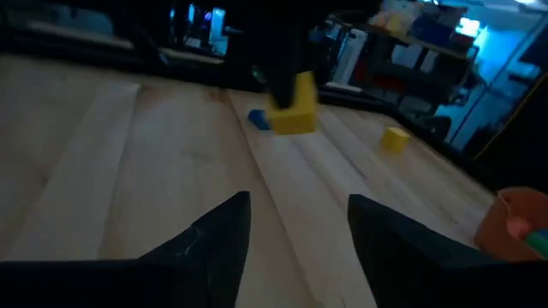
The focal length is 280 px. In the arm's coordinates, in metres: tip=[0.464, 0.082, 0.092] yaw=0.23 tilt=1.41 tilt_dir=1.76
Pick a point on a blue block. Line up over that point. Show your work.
Blue block: at (255, 116)
Spot straight below the gripper: below the image
Error right in the image ~ -0.022 m
Error up in the image ~ 0.298 m
Image right, in the arm's axes = (cos(yaw), sin(yaw)) = (cos(0.23), sin(0.23)) = (0.974, 0.228)
Image up, in the arm's axes = (-sin(yaw), cos(yaw)) = (-0.228, 0.974)
Move = error right * image right + error up * image up = -0.022 * (0.974, 0.228) + 0.298 * (-0.228, 0.974) = (-0.089, 0.285) m
Goal = tip + move = (0.464, 0.082) + (-0.089, 0.285) = (0.375, 0.367) m
Length of the move = sqrt((-0.089)**2 + 0.285**2) = 0.299 m
Lined up to begin with (within 0.02 m)? 0.299 >= 0.02, so no
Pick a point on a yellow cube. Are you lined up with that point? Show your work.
Yellow cube: at (395, 140)
Spot straight below the gripper: below the image
Error right in the image ~ 0.214 m
Error up in the image ~ 0.332 m
Image right, in the arm's axes = (cos(yaw), sin(yaw)) = (cos(0.23), sin(0.23)) = (0.974, 0.228)
Image up, in the arm's axes = (-sin(yaw), cos(yaw)) = (-0.228, 0.974)
Move = error right * image right + error up * image up = 0.214 * (0.974, 0.228) + 0.332 * (-0.228, 0.974) = (0.133, 0.372) m
Goal = tip + move = (0.464, 0.082) + (0.133, 0.372) = (0.597, 0.454) m
Length of the move = sqrt(0.133**2 + 0.372**2) = 0.395 m
Lined up (within 0.02 m)? 0.395 >= 0.02, so no
